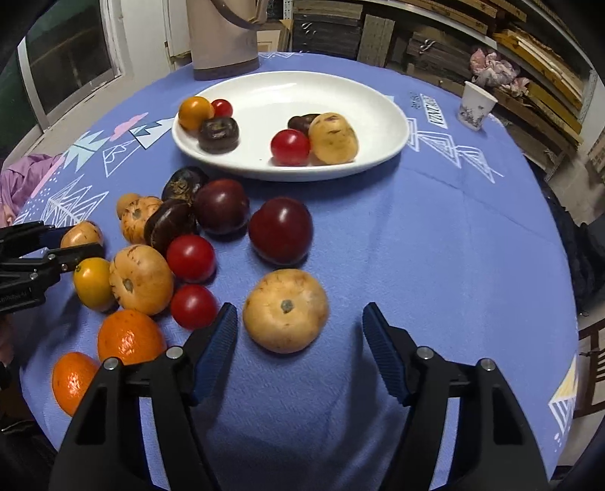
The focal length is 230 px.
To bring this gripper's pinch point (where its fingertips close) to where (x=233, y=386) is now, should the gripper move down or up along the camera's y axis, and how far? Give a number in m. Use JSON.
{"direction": "down", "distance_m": 0.041}

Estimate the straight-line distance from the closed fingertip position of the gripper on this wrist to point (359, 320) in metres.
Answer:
0.04

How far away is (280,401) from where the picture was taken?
10.7 centimetres

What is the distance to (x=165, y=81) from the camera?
39.6 cm

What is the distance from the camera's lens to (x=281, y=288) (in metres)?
0.11

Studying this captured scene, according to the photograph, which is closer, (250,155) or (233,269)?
(233,269)

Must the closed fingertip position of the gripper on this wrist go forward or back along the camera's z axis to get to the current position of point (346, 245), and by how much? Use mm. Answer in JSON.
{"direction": "forward", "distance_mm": 33}

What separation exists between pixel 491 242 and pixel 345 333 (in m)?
0.17

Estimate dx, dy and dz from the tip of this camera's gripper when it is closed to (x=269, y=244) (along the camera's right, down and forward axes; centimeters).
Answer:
(-1.8, -3.9, 0.2)

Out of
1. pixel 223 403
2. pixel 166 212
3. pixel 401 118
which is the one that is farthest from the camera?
pixel 401 118

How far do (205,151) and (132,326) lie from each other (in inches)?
6.65

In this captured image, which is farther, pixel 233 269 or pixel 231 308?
pixel 233 269

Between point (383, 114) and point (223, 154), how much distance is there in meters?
0.19

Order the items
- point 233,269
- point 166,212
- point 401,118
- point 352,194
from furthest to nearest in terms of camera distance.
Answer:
point 401,118 → point 352,194 → point 233,269 → point 166,212

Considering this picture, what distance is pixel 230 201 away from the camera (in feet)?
0.46

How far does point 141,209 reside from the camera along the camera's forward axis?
13.9cm

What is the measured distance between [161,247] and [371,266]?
0.14 metres

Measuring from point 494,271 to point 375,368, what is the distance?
0.14m

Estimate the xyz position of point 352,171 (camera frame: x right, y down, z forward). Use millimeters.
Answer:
(40, -58, 164)

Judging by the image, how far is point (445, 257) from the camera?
15.9 cm

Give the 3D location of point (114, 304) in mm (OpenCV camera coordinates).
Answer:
(-131, 39, 123)

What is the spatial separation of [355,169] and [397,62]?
1.65 meters

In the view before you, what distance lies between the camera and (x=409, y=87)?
0.39 m

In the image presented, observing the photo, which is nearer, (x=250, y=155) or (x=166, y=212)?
(x=166, y=212)

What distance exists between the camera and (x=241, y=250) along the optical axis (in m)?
0.16

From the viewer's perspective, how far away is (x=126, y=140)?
0.822 feet

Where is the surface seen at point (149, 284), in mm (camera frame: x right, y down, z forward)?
(-81, 19, 106)
